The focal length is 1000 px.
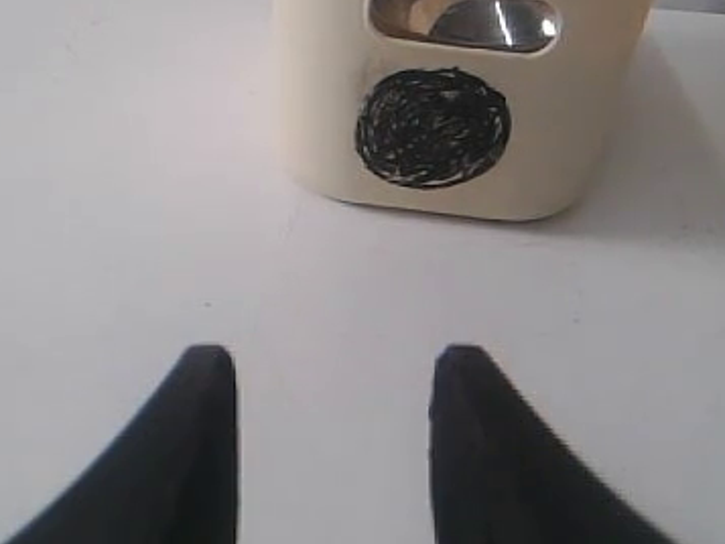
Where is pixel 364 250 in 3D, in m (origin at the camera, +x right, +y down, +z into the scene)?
(0.001, -0.010, 0.451)

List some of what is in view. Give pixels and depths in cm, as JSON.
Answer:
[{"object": "circle bin", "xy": [470, 114], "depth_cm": 42.9}]

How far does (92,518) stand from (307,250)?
0.366 meters

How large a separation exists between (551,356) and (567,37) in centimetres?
12.9

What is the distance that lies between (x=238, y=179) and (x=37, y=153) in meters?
0.100

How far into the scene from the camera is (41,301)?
1.314 ft

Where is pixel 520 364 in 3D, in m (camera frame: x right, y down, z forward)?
(0.062, 0.036, 0.403)

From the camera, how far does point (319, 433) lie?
363 mm

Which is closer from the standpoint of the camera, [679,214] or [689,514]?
[689,514]

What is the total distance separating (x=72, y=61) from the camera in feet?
1.846

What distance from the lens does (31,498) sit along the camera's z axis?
328mm

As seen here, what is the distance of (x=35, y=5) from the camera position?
0.616m

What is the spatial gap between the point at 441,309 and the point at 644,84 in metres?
0.273

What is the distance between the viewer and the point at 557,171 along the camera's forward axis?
18.06 inches

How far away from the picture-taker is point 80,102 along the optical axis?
0.527 metres

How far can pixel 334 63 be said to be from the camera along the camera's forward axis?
1.379 feet

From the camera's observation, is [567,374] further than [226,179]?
No

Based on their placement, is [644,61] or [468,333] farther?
[644,61]
